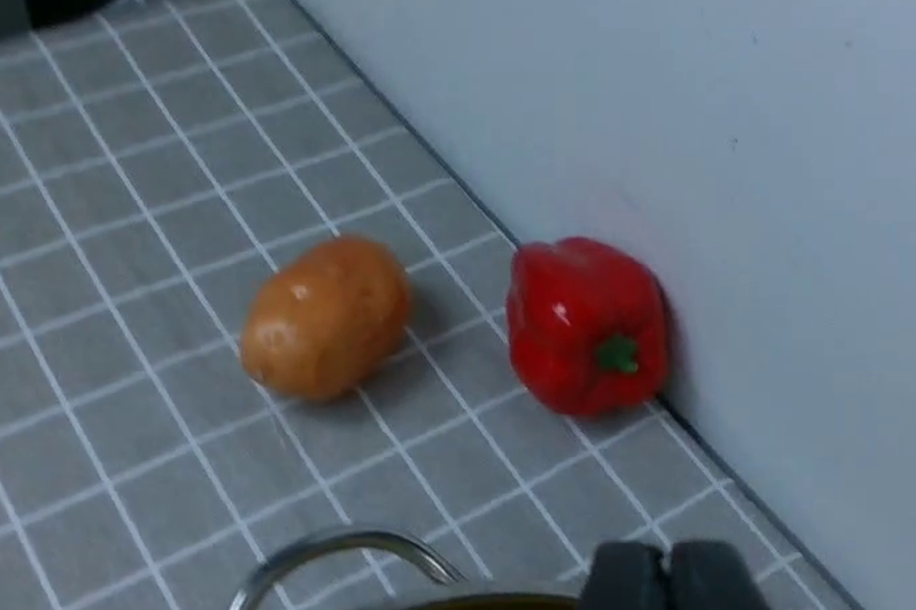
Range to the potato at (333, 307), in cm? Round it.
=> 54 centimetres
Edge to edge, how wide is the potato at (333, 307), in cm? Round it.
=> 8 centimetres
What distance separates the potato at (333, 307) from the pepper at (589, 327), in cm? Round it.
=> 11 centimetres
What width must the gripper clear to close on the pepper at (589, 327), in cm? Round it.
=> 7 centimetres
